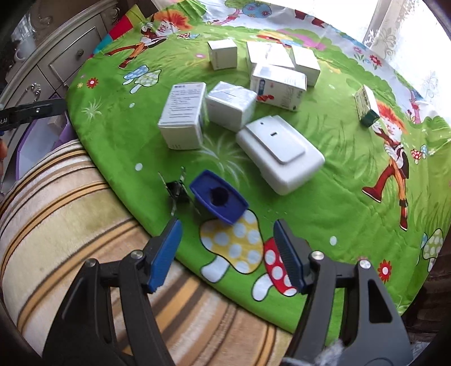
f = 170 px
Give me the depth of the small green-and-white box seen at [367, 105]. I need it in inches. 7.5
What distance separates the small green-and-white box seen at [367, 105] from the dark blue plastic tray seen at [218, 200] (inches)? 10.3
what is distance of the point at [107, 119] to the camera
I need it in inches. 8.4
4.8 in — is the printed white box seen at [183, 113] closer than that to the camera? Yes or no? no
